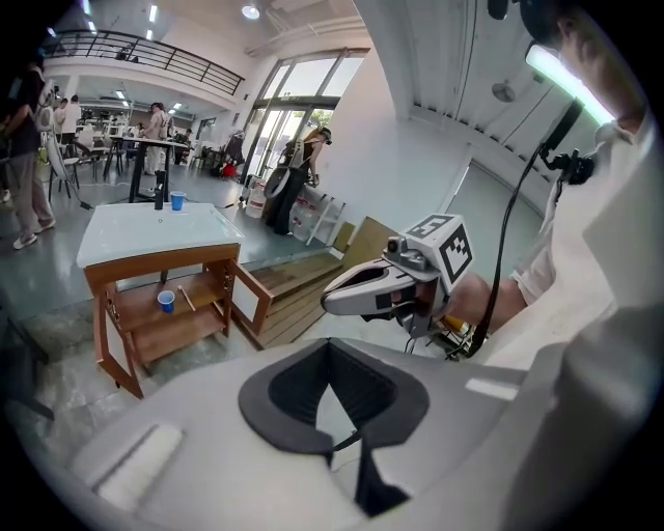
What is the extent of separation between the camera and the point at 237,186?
3345 mm

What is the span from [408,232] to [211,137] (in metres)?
6.347

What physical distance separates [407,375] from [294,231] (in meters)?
2.351

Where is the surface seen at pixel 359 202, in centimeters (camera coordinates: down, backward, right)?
(-93.4, -229.5, 45.6)

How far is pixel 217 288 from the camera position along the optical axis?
28.58 inches

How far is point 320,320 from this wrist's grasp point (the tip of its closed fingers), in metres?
1.447

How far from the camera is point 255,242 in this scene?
1.661 meters

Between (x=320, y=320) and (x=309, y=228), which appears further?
(x=309, y=228)

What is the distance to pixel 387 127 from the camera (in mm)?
1844

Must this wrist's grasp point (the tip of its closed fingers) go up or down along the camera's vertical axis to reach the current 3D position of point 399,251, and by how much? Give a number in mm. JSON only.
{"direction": "up", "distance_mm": 69}

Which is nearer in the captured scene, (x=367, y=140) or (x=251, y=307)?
(x=251, y=307)

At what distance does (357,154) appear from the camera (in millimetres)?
2139

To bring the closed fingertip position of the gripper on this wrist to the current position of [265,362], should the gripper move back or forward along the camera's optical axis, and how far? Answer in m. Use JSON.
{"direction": "back", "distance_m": 0.041}

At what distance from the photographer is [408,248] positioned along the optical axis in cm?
19.3

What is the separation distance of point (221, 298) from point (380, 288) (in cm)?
83.5

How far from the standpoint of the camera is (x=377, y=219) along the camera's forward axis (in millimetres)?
2230

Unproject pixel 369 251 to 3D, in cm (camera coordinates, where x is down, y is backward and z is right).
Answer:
(-18.2, -236.6, 61.7)

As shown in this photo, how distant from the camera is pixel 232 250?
0.601 metres

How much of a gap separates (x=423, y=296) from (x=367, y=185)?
2.402 metres

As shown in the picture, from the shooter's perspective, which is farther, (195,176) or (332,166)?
(195,176)

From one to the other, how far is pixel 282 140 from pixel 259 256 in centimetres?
337.2

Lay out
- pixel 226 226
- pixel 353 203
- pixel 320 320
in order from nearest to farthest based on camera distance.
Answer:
pixel 226 226 → pixel 320 320 → pixel 353 203

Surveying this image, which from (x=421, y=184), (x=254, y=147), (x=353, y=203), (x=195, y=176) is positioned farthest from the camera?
(x=254, y=147)

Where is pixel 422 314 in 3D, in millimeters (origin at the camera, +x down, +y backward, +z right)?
(64, -171, 114)

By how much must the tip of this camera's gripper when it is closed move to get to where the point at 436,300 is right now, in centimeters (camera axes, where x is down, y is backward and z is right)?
(-1.3, -4.0, 10.9)

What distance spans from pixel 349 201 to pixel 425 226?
2.378m

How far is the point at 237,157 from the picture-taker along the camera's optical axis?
3447mm
